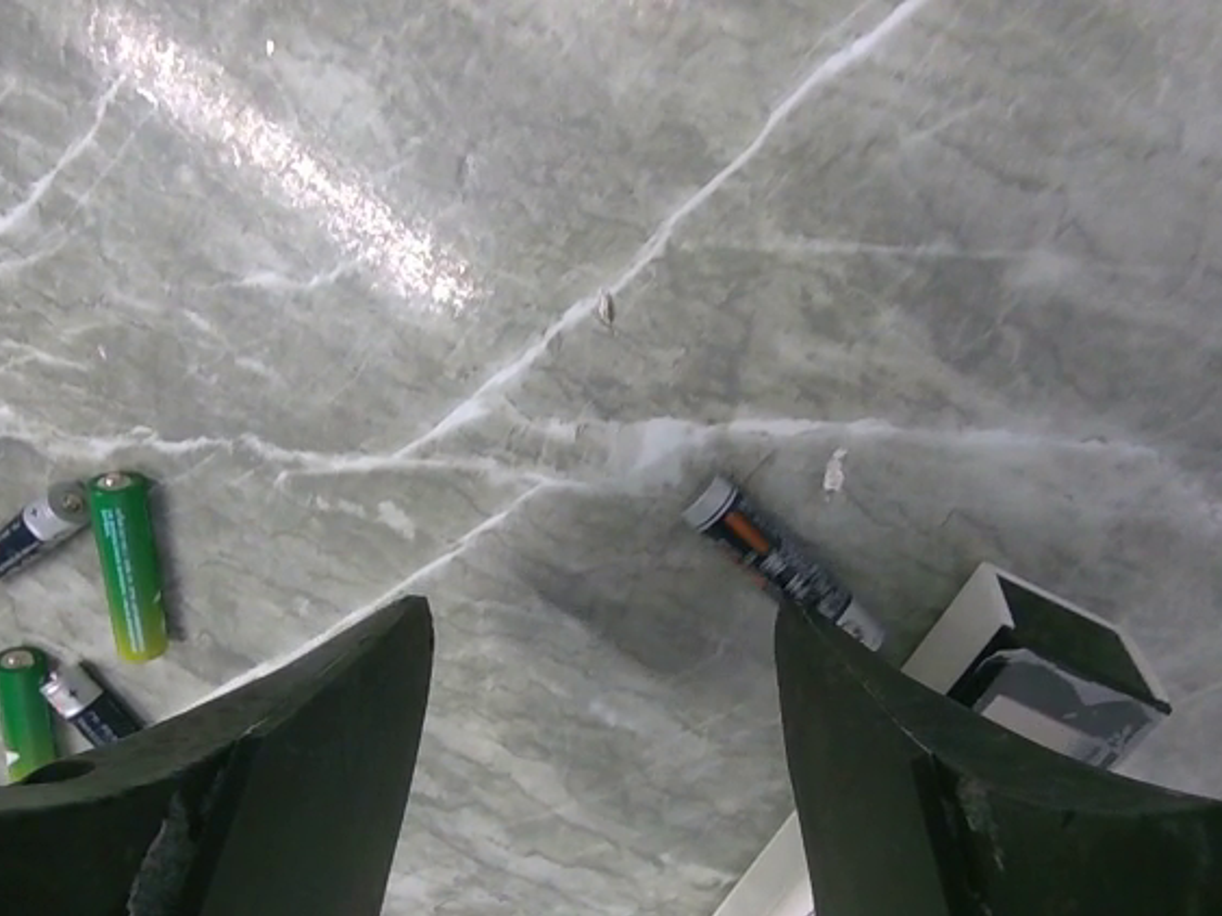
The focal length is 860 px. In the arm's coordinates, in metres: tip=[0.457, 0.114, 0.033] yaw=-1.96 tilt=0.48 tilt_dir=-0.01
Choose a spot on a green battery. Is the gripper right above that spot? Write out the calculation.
Green battery: at (118, 493)
Where the gripper would land: (618, 577)
Offset right in the image ≈ -0.100 m
Offset up in the image ≈ 0.013 m
Image right, in the arm's axes = (cos(yaw), sin(yaw)) = (cos(-1.96), sin(-1.96)) = (-0.379, -0.925)
Image up, in the arm's axes = (-sin(yaw), cos(yaw)) = (0.925, -0.379)
Move = offset right × image right + offset up × image up = -0.100 × (-0.379, -0.925) + 0.013 × (0.925, -0.379) = (0.050, 0.088) m
Target = tip + move = (0.457, 0.114) + (0.050, 0.088) = (0.507, 0.202) m
Distance to move = √(0.050² + 0.088²) = 0.101 m
Lined up (within 0.02 m)? 0.101 ≥ 0.02, so no
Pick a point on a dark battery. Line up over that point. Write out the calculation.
Dark battery: at (726, 515)
Where the gripper would land: (618, 577)
Offset right in the image ≈ 0.020 m
Offset up in the image ≈ 0.016 m
Image right, in the arm's axes = (cos(yaw), sin(yaw)) = (cos(-1.96), sin(-1.96)) = (-0.379, -0.925)
Image up, in the arm's axes = (-sin(yaw), cos(yaw)) = (0.925, -0.379)
Move = offset right × image right + offset up × image up = 0.020 × (-0.379, -0.925) + 0.016 × (0.925, -0.379) = (0.007, -0.025) m
Target = tip + move = (0.457, 0.114) + (0.007, -0.025) = (0.464, 0.089) m
Distance to move = √(0.007² + (-0.025)²) = 0.026 m
Lined up before the move (within 0.02 m)? 0.026 ≥ 0.02, so no
